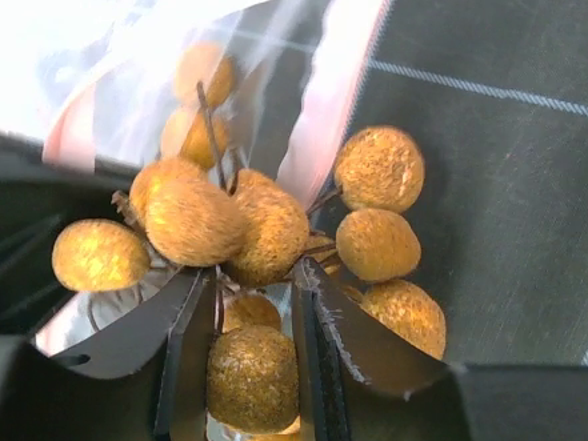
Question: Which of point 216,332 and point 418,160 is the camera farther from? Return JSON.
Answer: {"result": "point 418,160"}

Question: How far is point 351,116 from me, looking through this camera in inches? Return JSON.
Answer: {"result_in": 8.4}

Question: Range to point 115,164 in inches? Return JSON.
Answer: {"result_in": 6.1}

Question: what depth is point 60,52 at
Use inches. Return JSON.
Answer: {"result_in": 11.4}

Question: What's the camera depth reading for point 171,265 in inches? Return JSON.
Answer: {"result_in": 5.5}

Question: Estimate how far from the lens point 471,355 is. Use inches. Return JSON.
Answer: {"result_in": 7.6}

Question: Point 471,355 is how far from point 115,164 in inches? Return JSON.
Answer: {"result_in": 5.5}

